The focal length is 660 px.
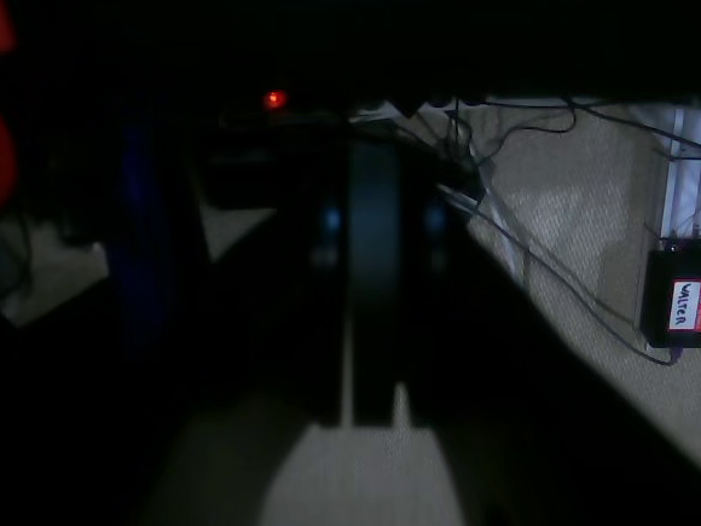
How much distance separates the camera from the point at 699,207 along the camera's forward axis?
0.865 meters

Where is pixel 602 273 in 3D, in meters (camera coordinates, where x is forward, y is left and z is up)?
(0.955, -0.369, -0.015)

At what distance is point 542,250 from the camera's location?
953 mm

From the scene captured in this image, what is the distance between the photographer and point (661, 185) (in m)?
0.874

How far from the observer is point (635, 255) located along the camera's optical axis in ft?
3.078

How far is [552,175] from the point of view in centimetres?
90.9

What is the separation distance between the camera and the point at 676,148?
84.3 cm

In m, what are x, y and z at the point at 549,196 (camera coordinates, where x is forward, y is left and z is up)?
(0.920, -0.282, 0.095)

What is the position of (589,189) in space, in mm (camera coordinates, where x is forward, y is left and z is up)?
(911, -336, 104)

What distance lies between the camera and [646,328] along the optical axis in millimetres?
927

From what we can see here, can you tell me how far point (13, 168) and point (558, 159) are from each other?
0.857 m

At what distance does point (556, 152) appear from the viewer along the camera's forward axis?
35.31 inches

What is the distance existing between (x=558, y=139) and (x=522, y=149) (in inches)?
1.98

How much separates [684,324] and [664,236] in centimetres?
12.6

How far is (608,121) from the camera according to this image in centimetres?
87.1

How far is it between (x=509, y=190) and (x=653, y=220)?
0.201 meters
